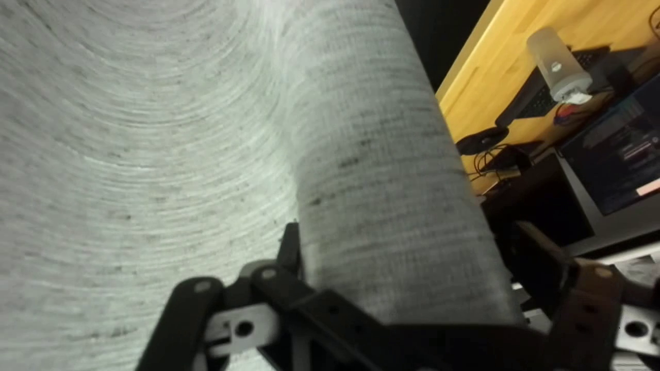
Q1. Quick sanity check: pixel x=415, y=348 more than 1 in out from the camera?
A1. yes

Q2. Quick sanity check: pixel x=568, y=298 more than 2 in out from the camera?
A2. yes

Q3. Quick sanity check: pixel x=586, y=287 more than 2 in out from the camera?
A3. yes

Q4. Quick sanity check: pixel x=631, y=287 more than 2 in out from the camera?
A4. yes

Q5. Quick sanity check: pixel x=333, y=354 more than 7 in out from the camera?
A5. no

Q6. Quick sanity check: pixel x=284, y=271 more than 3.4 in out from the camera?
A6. yes

